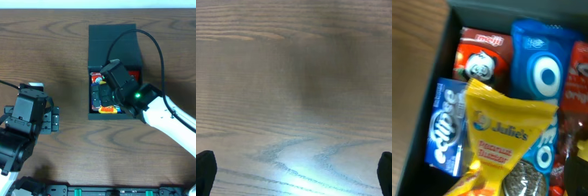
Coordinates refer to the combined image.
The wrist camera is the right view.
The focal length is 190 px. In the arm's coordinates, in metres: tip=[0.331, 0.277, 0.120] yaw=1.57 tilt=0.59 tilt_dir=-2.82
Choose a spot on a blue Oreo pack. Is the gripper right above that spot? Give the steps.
Blue Oreo pack: at (544, 73)
Going straight down, the gripper lands at: (480, 159)
Error right in the picture ≈ 0.047 m
Error up in the picture ≈ 0.062 m
Picture right, in the arm's axes = (cos(yaw), sin(yaw)) = (cos(1.57), sin(1.57)) = (0.001, 1.000)
Picture up, in the arm's axes = (-sin(yaw), cos(yaw)) = (-1.000, 0.001)
Move = error right × picture right + error up × picture up = 0.047 × (0.001, 1.000) + 0.062 × (-1.000, 0.001) = (-0.062, 0.047) m
Goal = tip + move = (0.331, 0.277) + (-0.062, 0.047) = (0.269, 0.324) m
Length of the move = √((-0.062)² + 0.047²) = 0.078 m
Lined up (within 0.02 m)? 0.078 ≥ 0.02, so no
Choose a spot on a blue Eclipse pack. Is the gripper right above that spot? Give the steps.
Blue Eclipse pack: at (447, 134)
Going straight down, the gripper lands at: (480, 159)
Error right in the picture ≈ -0.029 m
Error up in the picture ≈ 0.016 m
Picture right, in the arm's axes = (cos(yaw), sin(yaw)) = (cos(1.57), sin(1.57)) = (0.001, 1.000)
Picture up, in the arm's axes = (-sin(yaw), cos(yaw)) = (-1.000, 0.001)
Move = error right × picture right + error up × picture up = -0.029 × (0.001, 1.000) + 0.016 × (-1.000, 0.001) = (-0.016, -0.029) m
Goal = tip + move = (0.331, 0.277) + (-0.016, -0.029) = (0.315, 0.248) m
Length of the move = √((-0.016)² + (-0.029)²) = 0.033 m
Lined up (within 0.02 m)? 0.033 ≥ 0.02, so no
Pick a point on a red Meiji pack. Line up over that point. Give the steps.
Red Meiji pack: at (481, 56)
Going straight down, the gripper lands at: (480, 159)
Error right in the picture ≈ -0.003 m
Error up in the picture ≈ 0.085 m
Picture right, in the arm's axes = (cos(yaw), sin(yaw)) = (cos(1.57), sin(1.57)) = (0.001, 1.000)
Picture up, in the arm's axes = (-sin(yaw), cos(yaw)) = (-1.000, 0.001)
Move = error right × picture right + error up × picture up = -0.003 × (0.001, 1.000) + 0.085 × (-1.000, 0.001) = (-0.085, -0.003) m
Goal = tip + move = (0.331, 0.277) + (-0.085, -0.003) = (0.246, 0.274) m
Length of the move = √((-0.085)² + (-0.003)²) = 0.085 m
Lined up already (within 0.02 m)? 0.085 ≥ 0.02, so no
